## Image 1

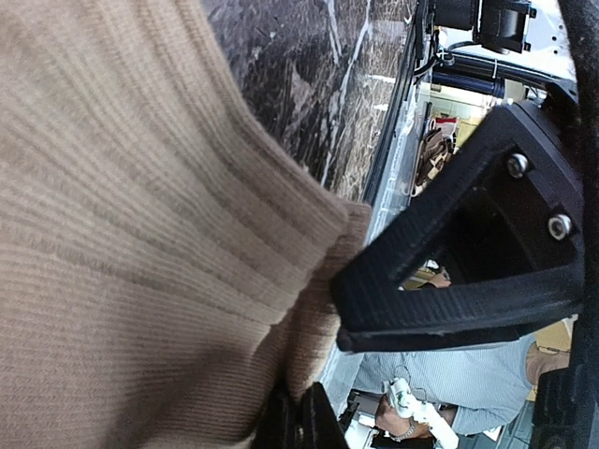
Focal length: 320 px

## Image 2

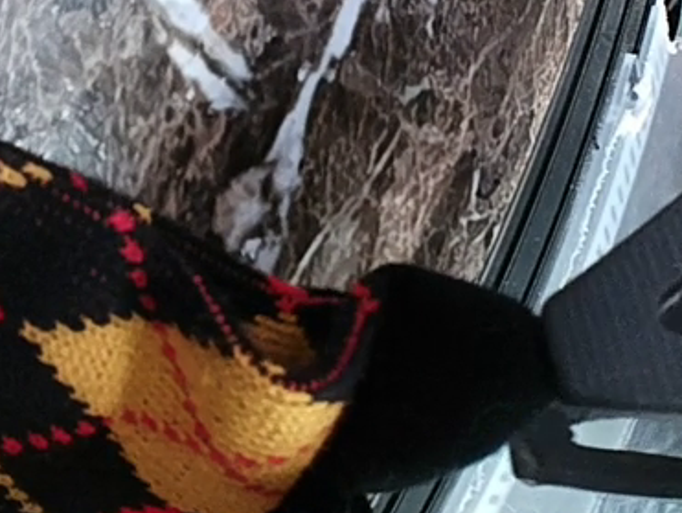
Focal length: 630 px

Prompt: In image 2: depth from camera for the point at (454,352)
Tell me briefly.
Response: About 83 millimeters.

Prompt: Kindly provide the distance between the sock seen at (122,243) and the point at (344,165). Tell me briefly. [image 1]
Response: Around 128 millimeters, point to point.

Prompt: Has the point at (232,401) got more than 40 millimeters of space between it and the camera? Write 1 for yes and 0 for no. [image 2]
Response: 1

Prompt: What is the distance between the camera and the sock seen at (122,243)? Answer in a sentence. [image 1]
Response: I'd estimate 47 millimeters.

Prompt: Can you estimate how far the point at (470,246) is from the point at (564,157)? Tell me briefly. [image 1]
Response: Straight line: 57 millimeters.

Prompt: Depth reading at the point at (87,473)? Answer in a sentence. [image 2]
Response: The depth is 73 millimeters.

